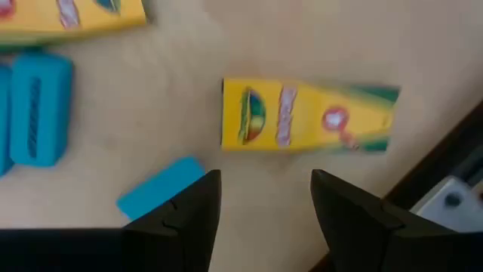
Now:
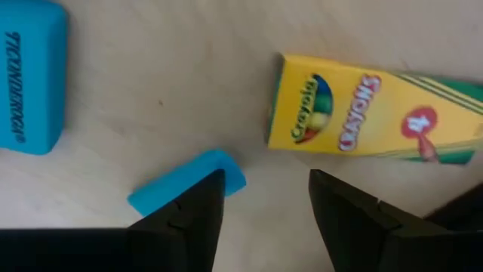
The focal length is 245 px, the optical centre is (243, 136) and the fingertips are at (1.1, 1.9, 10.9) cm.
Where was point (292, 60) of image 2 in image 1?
[229, 79]
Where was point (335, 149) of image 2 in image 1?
[274, 145]
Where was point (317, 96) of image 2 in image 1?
[252, 103]
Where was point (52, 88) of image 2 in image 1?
[59, 113]
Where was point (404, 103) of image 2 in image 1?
[320, 104]
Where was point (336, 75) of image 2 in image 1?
[264, 86]
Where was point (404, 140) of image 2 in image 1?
[328, 134]
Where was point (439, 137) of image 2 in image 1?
[355, 129]
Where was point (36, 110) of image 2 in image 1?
[47, 131]
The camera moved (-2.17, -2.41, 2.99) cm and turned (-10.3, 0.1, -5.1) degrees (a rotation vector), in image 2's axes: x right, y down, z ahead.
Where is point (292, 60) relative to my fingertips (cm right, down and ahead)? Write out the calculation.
Match in image 1: (229, 79)
Lens distortion: small
With the camera's turn undone = (229, 79) rotated by (10.3, -0.1, 5.1) degrees = (235, 29)
Parallax in x = 235 - 292 = -57 px
Pixels from centre = 235 - 243 = -8 px
Depth = (focal length * move right - pixels from centre * move ahead) / parallax = (245 * (-2.17) - (-8) * 2.99) / (-57) = (-531.65 - (-23.92)) / (-57) = -507.73 / (-57) = 8.9 cm
Right of the camera = (x - centre x) * depth / focal length = (292 - 243) * 8.9 / 245 = 1.8 cm
Down from the camera = (y - centre y) * depth / focal length = (60 - 136) * 8.9 / 245 = -2.8 cm
Offset = (right, down, depth) - fingertips = (1.8, -2.8, 8.9) - (1.1, 1.9, 10.9) = (0.7, -4.7, -2.0) cm
Is that point where the fingertips would close? no
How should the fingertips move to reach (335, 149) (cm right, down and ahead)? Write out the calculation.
Match in image 1: (274, 145)
Lens distortion: small
With the camera's turn undone = (274, 145) rotated by (10.3, -0.1, 5.1) degrees = (275, 104)
Parallax in x = 275 - 335 = -60 px
Pixels from centre = 275 - 243 = 32 px
Depth = (focal length * move right - pixels from centre * move ahead) / parallax = (245 * (-2.17) - 32 * 2.99) / (-60) = (-531.65 - 95.68) / (-60) = -627.33 / (-60) = 10.5 cm
Right of the camera = (x - centre x) * depth / focal length = (335 - 243) * 10.5 / 245 = 3.9 cm
Down from the camera = (y - centre y) * depth / focal length = (149 - 136) * 10.5 / 245 = 0.6 cm
Offset = (right, down, depth) - fingertips = (3.9, 0.6, 10.5) - (1.1, 1.9, 10.9) = (2.8, -1.3, -0.4) cm
Is that point where the fingertips would close? maybe
